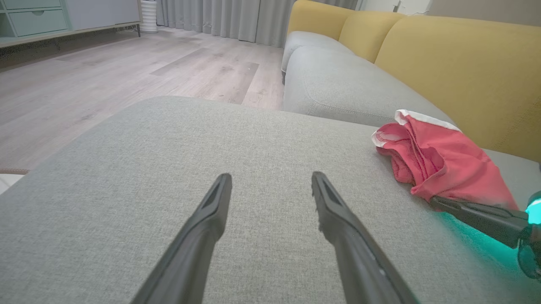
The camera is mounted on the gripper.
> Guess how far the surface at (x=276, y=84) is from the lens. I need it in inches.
Depth: 70.9 inches.
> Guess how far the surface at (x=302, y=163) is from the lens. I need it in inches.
Depth: 11.2 inches.
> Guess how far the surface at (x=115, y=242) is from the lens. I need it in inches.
Depth: 6.8 inches.
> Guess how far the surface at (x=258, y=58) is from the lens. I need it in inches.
Depth: 99.7 inches.
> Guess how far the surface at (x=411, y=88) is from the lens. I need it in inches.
Depth: 37.5 inches.
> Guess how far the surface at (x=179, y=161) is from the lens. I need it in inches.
Depth: 10.1 inches.
